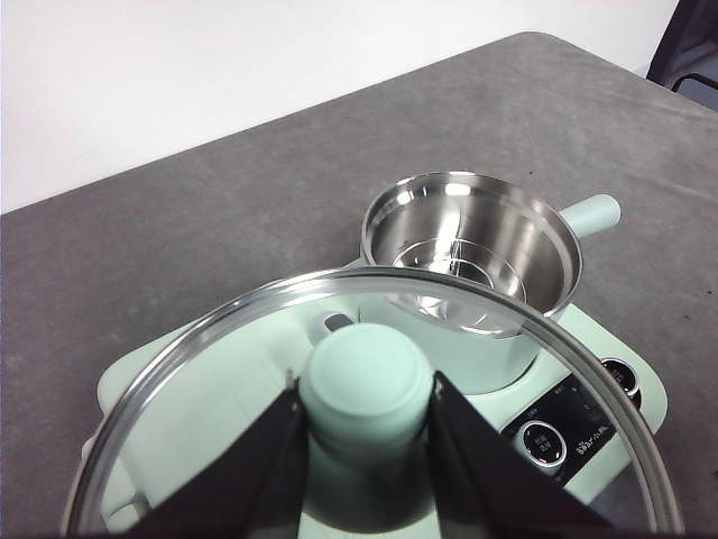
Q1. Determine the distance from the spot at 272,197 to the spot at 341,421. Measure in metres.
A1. I get 0.523 metres.

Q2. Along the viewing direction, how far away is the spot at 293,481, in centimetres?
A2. That's 9.4 centimetres.

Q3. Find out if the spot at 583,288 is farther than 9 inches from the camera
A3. Yep

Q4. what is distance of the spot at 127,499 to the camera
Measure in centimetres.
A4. 29.6 centimetres or so.

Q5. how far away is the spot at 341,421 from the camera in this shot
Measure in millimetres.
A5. Depth: 101 millimetres.

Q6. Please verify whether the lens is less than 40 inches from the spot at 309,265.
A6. Yep

